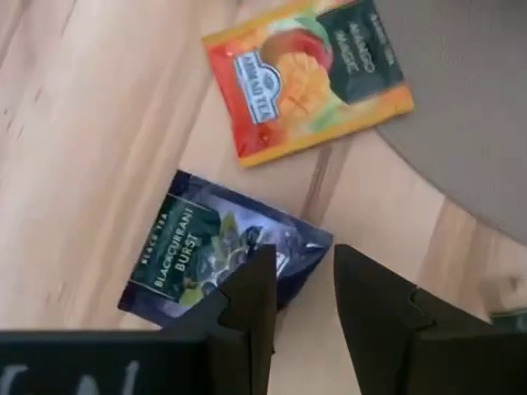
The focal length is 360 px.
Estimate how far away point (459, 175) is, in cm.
14.2
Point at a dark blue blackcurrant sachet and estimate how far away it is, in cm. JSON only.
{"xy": [208, 255], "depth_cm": 15.0}
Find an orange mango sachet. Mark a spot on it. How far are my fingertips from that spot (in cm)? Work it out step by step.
Where the fingertips would meet: pixel (307, 262), depth ≈ 11.0 cm
Orange mango sachet: pixel (303, 76), depth ≈ 15.3 cm
Ahead = object depth - fingertip depth = 15.3 - 11.0 = 4.3 cm
Right of the fingertips ≈ 0.3 cm
Down from the fingertips ≈ -7.3 cm
Straight-line distance = √(ahead² + right² + down²) = √(4.3² + 0.3² + (-7.3)²) = 8.5 cm
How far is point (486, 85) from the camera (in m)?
0.144
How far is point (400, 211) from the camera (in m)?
0.144
